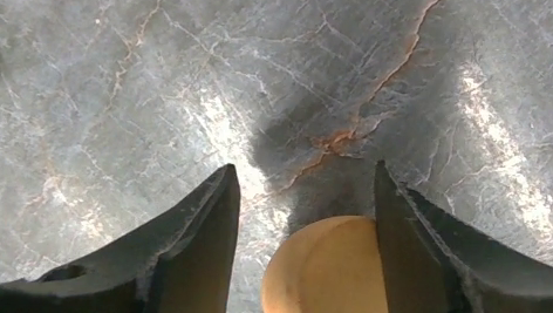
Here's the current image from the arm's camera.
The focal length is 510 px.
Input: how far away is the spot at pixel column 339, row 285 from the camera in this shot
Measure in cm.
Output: 13.5
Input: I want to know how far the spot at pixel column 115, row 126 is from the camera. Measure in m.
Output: 0.176
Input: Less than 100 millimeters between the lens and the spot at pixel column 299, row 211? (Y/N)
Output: N
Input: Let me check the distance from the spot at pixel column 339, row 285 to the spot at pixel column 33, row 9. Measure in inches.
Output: 5.2
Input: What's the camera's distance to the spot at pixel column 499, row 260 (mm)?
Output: 79
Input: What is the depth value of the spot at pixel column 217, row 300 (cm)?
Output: 11.6
